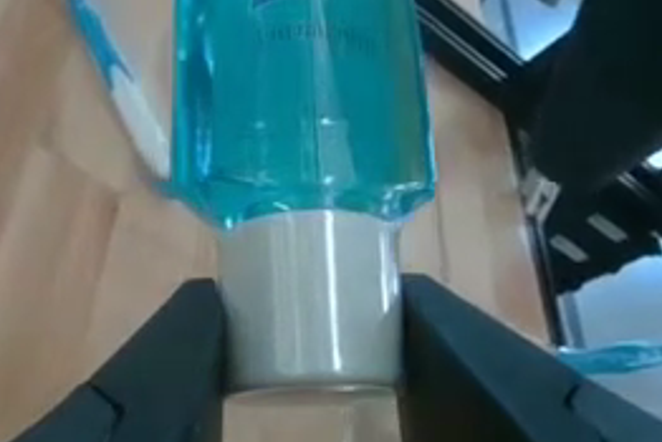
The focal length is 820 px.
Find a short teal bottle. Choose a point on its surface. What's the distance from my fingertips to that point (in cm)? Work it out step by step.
Where the fingertips would meet: at (313, 302), depth ≈ 11.0 cm
Short teal bottle: at (301, 155), depth ≈ 10.0 cm
Ahead = object depth - fingertip depth = 10.0 - 11.0 = -1.0 cm
Right of the fingertips ≈ -0.2 cm
Down from the fingertips ≈ -2.0 cm
Straight-line distance = √(ahead² + right² + down²) = √((-1.0)² + (-0.2)² + (-2.0)²) = 2.2 cm
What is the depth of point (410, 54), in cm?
11.2
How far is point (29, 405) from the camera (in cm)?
28.0
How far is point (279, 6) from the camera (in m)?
0.108
